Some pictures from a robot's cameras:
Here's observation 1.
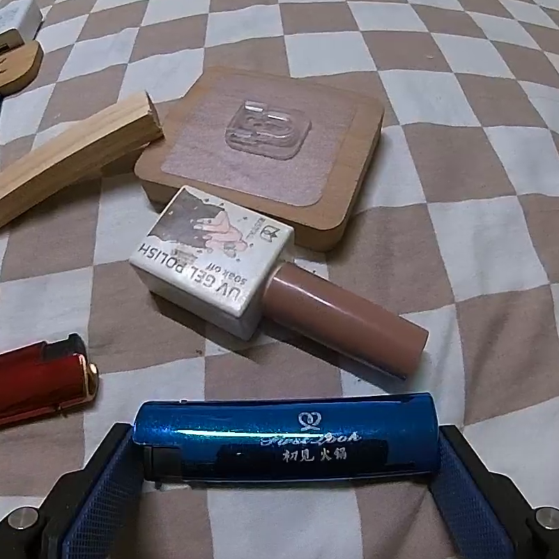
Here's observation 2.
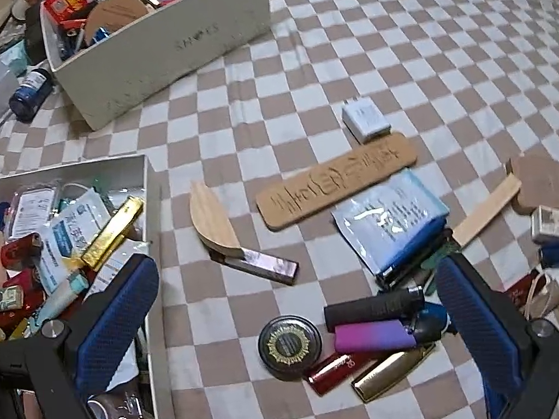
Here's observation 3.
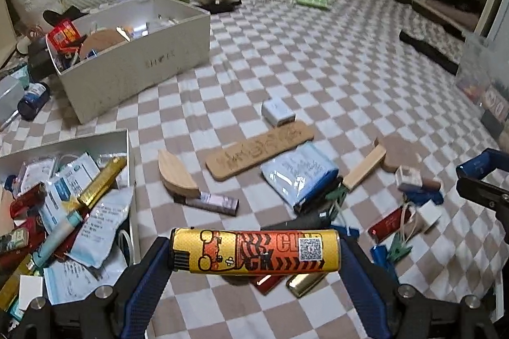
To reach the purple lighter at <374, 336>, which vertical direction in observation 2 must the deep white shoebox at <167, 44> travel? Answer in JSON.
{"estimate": "down"}
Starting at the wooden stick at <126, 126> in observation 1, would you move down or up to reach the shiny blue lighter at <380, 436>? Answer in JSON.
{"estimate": "down"}
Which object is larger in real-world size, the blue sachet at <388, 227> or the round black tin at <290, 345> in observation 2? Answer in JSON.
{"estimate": "blue sachet"}
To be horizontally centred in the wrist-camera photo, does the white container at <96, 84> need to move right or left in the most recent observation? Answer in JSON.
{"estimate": "right"}
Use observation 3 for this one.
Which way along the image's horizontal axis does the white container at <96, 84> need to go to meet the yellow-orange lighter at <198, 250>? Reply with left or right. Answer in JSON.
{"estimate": "right"}
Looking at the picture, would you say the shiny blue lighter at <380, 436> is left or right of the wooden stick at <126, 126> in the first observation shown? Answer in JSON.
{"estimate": "right"}
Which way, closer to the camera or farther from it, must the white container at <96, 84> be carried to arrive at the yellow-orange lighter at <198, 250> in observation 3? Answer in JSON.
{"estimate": "closer"}
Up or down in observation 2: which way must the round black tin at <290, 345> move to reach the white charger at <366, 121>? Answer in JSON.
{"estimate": "up"}
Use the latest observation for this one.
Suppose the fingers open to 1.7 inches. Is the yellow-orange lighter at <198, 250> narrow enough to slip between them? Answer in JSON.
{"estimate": true}
